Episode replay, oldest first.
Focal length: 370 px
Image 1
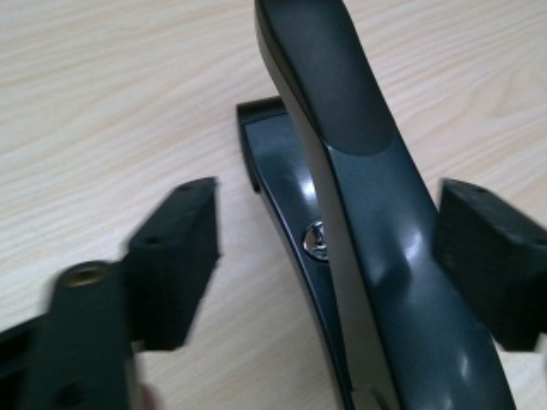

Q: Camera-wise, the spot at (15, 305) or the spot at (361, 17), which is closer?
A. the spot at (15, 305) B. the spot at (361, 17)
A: A
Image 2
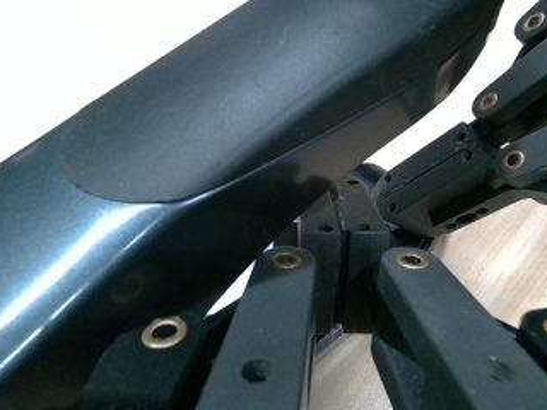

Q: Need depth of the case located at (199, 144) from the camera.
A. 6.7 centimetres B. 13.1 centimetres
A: A
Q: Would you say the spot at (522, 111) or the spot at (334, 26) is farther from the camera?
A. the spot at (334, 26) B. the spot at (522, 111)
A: B
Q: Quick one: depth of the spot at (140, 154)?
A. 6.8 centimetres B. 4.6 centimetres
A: A
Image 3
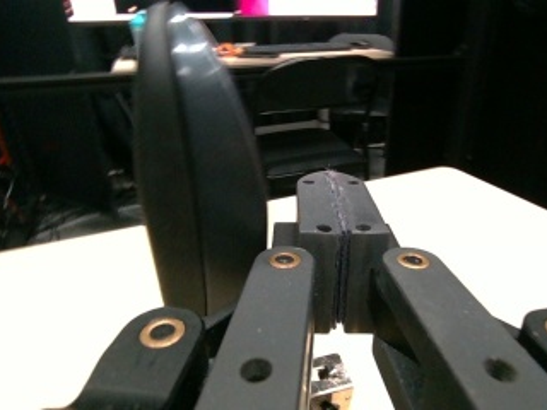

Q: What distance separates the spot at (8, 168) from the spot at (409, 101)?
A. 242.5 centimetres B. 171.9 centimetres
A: B
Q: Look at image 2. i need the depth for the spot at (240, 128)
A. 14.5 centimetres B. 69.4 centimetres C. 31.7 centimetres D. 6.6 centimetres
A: D
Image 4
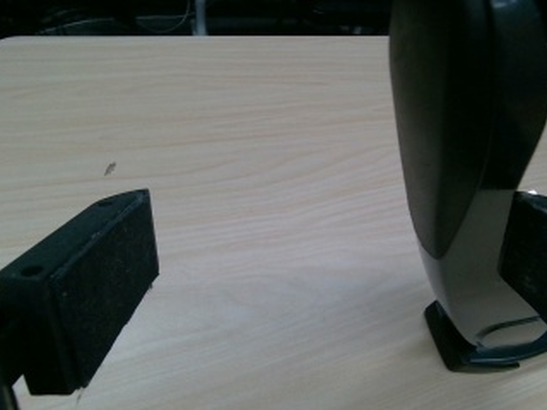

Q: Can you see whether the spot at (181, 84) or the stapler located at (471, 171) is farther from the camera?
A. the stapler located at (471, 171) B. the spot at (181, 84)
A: B
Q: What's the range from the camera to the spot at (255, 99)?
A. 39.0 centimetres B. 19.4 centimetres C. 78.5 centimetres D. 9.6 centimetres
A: A
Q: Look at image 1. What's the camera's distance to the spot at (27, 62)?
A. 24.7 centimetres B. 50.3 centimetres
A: A
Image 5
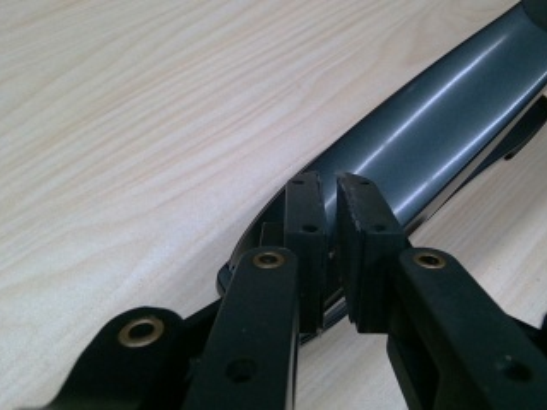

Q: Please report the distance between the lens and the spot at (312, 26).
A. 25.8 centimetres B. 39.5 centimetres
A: A
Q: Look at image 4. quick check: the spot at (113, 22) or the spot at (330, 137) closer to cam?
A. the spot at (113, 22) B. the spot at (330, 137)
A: B
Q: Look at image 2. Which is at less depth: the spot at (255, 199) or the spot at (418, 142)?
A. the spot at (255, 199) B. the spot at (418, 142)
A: A
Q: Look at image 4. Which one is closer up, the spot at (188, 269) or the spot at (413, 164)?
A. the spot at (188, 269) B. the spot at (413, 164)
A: B
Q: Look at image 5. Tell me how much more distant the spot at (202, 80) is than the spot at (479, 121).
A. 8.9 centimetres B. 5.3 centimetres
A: A
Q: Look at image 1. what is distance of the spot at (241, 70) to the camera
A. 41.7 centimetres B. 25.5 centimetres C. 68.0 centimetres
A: B
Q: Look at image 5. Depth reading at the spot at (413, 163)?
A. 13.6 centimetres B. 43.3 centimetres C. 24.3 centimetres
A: A
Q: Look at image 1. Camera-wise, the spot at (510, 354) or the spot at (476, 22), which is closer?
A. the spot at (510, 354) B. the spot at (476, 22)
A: A
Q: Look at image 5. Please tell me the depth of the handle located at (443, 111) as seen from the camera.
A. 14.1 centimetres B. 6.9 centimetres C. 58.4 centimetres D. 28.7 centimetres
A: A
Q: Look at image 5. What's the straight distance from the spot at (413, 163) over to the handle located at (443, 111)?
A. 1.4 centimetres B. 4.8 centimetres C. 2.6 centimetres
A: C
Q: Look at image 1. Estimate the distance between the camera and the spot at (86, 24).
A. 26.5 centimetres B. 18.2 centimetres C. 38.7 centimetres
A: A
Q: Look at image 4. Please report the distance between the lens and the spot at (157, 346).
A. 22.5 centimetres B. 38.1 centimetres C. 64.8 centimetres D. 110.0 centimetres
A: A
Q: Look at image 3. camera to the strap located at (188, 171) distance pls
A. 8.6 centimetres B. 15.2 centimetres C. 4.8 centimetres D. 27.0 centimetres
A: A
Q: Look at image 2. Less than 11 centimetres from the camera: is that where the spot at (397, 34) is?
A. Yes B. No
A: A
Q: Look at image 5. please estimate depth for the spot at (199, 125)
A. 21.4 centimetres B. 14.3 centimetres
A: A
